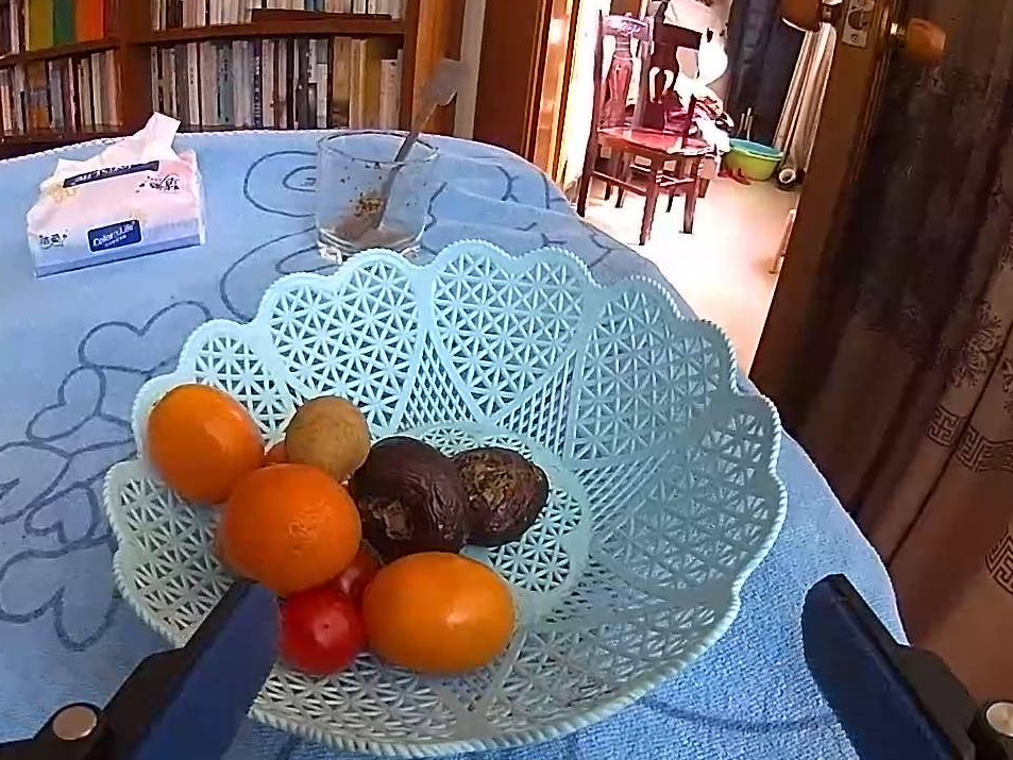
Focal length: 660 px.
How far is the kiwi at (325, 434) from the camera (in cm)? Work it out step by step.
Real size ≈ 2.6 cm
Edges: (289, 420), (369, 451)
Size in the image = √((369 − 289)² + (451 − 420)²) = 86 px
Distance = focal length × real size ÷ size in the image = 660 × 2.6 ÷ 86 = 20.0 cm
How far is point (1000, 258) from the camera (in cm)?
63.6
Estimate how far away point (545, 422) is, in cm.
27.0
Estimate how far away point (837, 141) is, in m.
0.589
